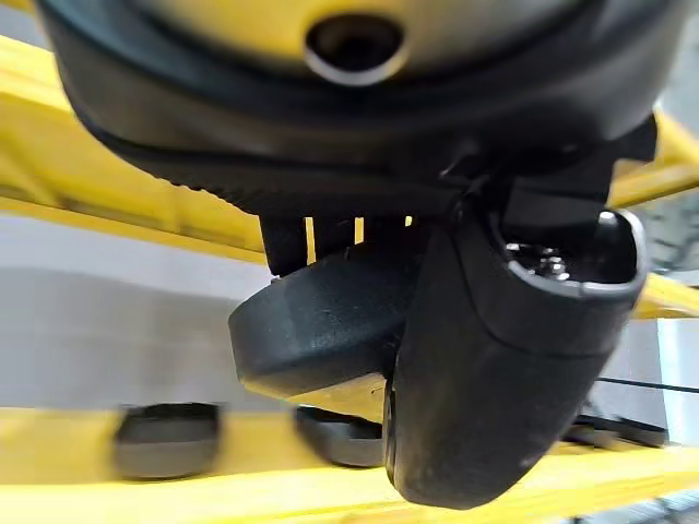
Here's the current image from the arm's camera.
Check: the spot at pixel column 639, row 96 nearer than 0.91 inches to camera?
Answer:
Nope.
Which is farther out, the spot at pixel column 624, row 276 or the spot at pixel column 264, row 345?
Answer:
The spot at pixel column 264, row 345.
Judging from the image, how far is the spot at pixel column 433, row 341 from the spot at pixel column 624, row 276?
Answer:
1.5 inches.
